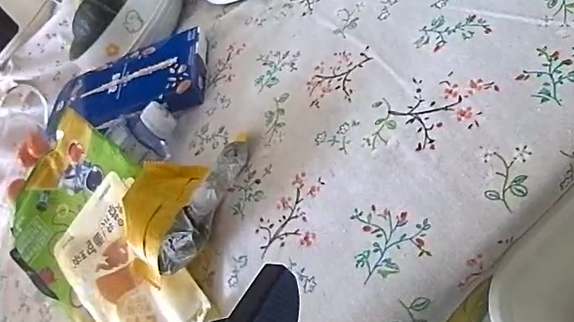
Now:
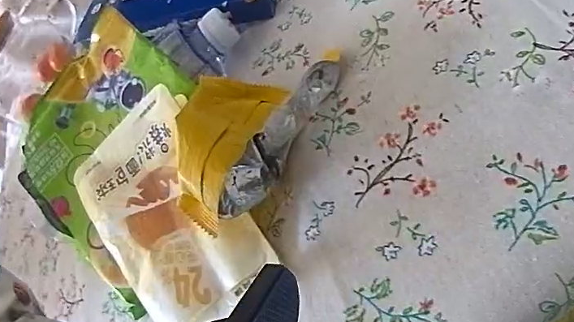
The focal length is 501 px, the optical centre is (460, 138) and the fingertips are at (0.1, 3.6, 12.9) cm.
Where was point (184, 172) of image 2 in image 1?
[131, 241]
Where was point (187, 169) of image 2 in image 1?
[133, 239]
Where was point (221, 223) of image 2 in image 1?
[163, 279]
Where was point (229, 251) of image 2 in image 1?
[174, 300]
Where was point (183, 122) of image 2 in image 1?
[128, 201]
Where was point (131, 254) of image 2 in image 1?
[102, 309]
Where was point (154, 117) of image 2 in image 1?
[110, 198]
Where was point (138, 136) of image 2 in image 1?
[100, 214]
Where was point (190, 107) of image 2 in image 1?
[134, 189]
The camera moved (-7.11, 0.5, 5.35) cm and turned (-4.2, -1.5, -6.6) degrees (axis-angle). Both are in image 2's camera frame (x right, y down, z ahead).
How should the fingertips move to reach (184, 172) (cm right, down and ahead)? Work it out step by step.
Match in image 1: (131, 241)
Lens distortion: too large to triangulate
Depth ≈ 21.9 cm
Right of the camera ≈ -13.5 cm
Down from the camera ≈ 1.6 cm
Offset = (right, down, depth) - fingertips = (-13.5, 1.6, 21.9) - (0.1, 3.6, 12.9) = (-13.6, -2.0, 9.0) cm
Would closing now pinch that exact spot? no
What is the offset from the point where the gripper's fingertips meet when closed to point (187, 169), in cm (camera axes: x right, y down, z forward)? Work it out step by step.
Match in image 1: (133, 239)
Lens distortion: too large to triangulate
Depth ≈ 21.8 cm
Right of the camera ≈ -13.3 cm
Down from the camera ≈ 1.5 cm
Offset = (right, down, depth) - fingertips = (-13.3, 1.5, 21.8) - (0.1, 3.6, 12.9) = (-13.4, -2.1, 8.9) cm
Would closing now pinch that exact spot? no
